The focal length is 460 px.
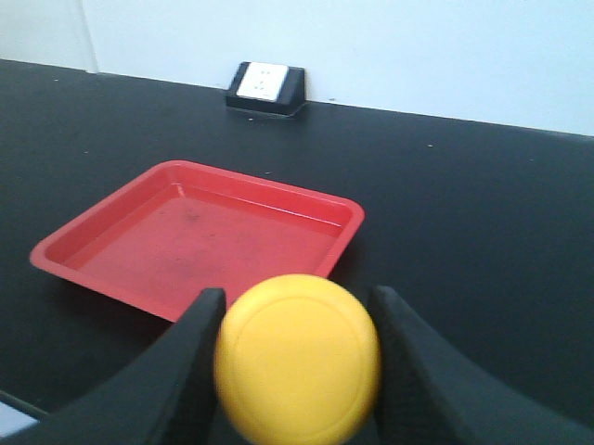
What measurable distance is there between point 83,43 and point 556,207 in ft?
3.615

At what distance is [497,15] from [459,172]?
0.277 meters

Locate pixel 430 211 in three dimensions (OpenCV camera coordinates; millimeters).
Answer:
(183, 6, 629)

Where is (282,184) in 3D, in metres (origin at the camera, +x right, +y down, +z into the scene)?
(-0.019, -0.033, 0.641)

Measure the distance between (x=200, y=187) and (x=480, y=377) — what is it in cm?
63.5

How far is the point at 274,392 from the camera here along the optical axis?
99 millimetres

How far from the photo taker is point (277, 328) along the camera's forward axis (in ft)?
0.342

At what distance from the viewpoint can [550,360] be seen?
430 millimetres

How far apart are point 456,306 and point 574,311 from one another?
0.118 meters

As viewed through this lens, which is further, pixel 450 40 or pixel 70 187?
pixel 450 40

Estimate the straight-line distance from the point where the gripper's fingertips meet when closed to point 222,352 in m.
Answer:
0.023

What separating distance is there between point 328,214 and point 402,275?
0.433ft

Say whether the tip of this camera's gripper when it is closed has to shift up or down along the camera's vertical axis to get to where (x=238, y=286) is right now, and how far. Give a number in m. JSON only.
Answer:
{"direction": "down", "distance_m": 0.058}

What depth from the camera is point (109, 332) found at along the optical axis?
470mm

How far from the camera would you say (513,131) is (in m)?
0.828

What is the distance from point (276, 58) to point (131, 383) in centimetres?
94.8

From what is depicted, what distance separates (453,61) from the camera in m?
0.825

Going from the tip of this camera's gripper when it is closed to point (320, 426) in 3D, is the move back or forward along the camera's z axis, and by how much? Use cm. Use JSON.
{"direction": "back", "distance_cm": 2.3}

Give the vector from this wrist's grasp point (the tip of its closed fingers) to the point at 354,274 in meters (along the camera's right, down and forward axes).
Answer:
(0.066, 0.048, 0.407)

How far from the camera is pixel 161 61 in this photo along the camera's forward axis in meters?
1.083

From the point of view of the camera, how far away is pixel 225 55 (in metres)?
1.005

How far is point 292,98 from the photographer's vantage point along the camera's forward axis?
915 millimetres

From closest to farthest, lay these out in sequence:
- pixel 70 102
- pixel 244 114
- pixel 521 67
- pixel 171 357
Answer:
pixel 171 357 → pixel 521 67 → pixel 244 114 → pixel 70 102

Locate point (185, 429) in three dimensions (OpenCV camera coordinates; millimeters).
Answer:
(-18, 37, 77)

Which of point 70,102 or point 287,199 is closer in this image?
point 287,199

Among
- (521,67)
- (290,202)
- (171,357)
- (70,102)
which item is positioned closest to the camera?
(171,357)

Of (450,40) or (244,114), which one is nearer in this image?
(450,40)
